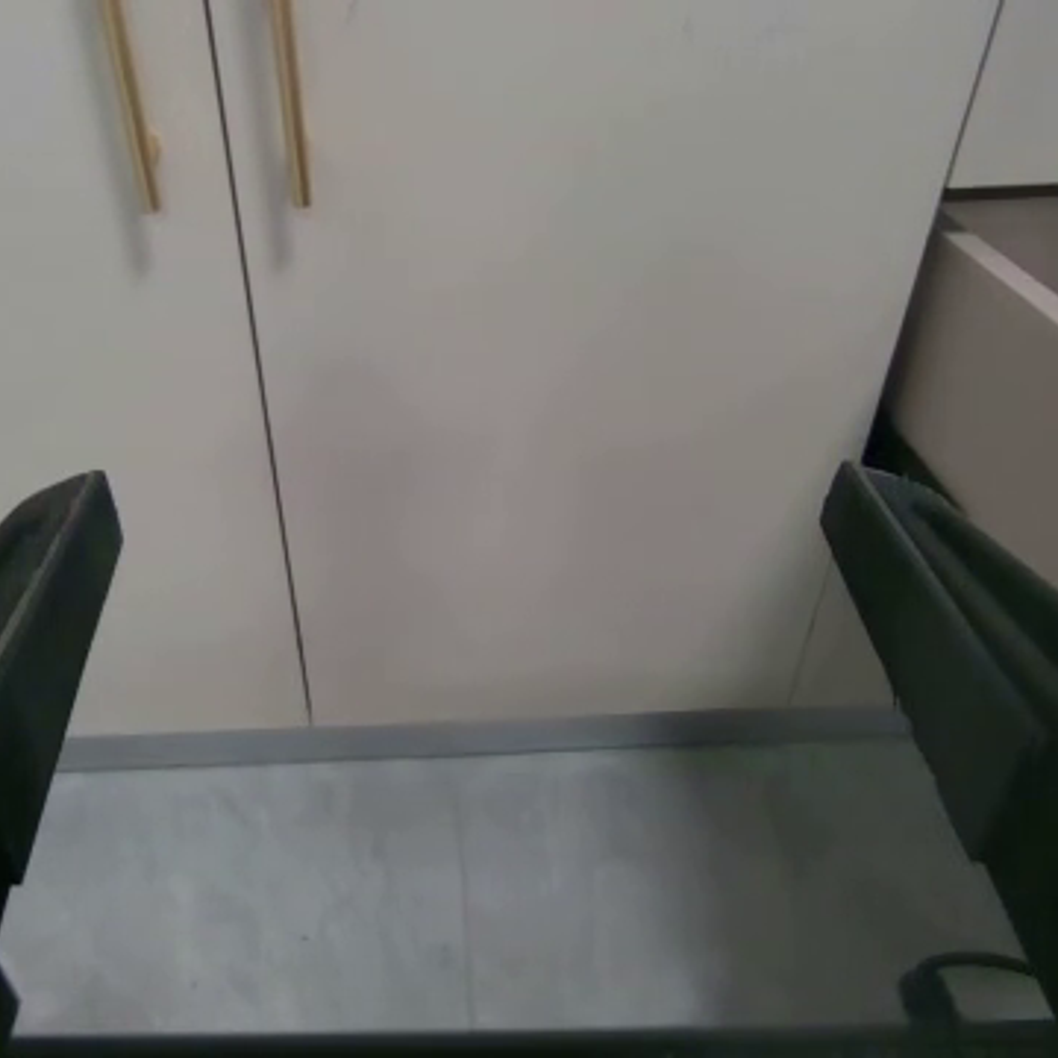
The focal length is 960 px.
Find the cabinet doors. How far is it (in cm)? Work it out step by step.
Position in the image: (439, 324)
Opposite edges: (263, 361), (886, 361)
Span in pixels = 886 − 263 = 623 px
Actual span ≈ 40.6 cm
Distance = focal length × actual span ÷ span in pixels = 960 × 40.6 ÷ 623 = 62.6 cm
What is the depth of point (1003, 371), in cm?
53.2
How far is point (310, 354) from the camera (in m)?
0.611
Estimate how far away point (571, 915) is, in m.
0.804
